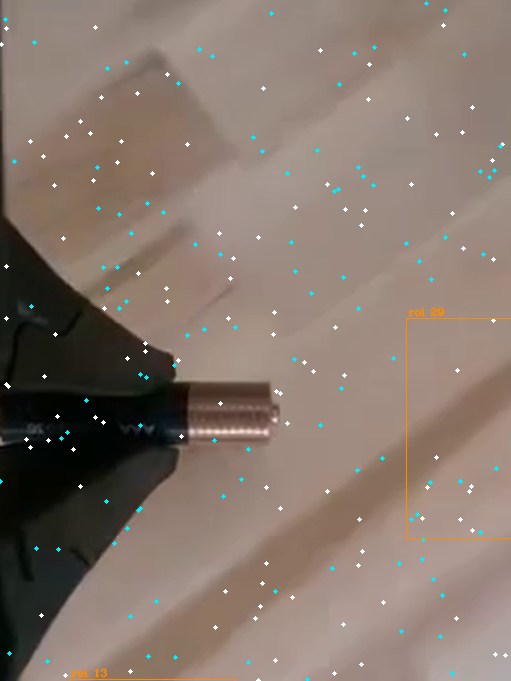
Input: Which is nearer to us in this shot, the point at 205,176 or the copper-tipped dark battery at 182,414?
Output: The copper-tipped dark battery at 182,414
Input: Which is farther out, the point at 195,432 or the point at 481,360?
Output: The point at 481,360
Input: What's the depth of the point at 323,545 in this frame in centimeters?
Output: 19 cm
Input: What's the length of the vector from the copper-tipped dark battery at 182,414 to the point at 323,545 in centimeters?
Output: 10 cm
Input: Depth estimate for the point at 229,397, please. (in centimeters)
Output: 10 cm
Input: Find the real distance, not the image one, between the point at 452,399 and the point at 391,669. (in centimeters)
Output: 8 cm
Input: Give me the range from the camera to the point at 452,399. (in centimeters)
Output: 19 cm
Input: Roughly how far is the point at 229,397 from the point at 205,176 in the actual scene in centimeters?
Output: 10 cm
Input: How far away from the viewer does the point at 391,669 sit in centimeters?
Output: 19 cm
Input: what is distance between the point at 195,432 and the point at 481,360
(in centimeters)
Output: 11 cm
